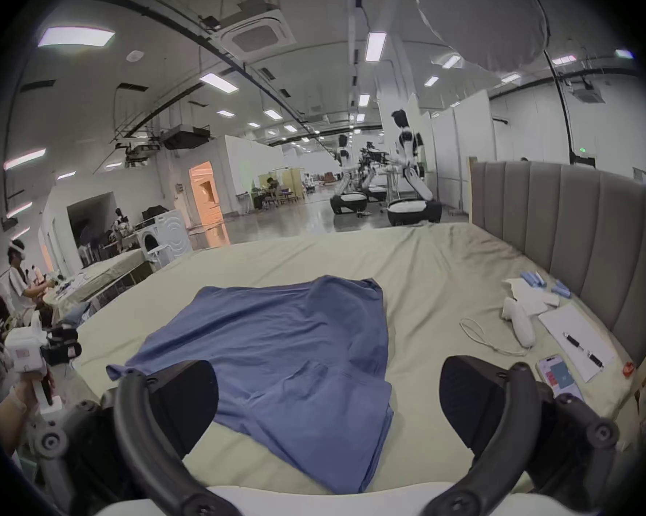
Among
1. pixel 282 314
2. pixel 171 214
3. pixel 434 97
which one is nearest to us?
pixel 282 314

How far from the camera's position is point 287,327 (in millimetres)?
461

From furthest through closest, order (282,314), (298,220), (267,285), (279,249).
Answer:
1. (298,220)
2. (279,249)
3. (267,285)
4. (282,314)

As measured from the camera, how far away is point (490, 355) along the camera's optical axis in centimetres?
27.7

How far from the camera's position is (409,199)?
2553 mm

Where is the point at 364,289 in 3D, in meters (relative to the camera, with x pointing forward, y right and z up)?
(0.515, 0.105, -0.079)

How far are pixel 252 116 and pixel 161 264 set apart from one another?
307.33 inches

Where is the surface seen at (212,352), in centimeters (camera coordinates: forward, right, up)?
(39.4, -25.1, -21.2)

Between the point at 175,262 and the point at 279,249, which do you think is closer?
the point at 279,249

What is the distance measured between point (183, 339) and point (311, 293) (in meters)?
0.369

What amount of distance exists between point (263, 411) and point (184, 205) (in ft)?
29.469

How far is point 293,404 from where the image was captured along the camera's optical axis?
0.272 metres

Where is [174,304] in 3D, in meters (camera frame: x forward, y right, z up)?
(0.641, -0.562, -0.171)

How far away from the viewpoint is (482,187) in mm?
802

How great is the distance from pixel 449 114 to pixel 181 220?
4636mm

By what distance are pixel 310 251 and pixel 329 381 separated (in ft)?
2.205

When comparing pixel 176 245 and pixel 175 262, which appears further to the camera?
pixel 176 245

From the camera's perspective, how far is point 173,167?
6287 mm

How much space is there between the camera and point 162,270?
3.680ft

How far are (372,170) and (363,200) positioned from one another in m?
1.453

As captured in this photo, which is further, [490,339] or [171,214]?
[171,214]

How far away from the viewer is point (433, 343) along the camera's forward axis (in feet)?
1.136

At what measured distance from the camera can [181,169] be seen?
6.734 metres
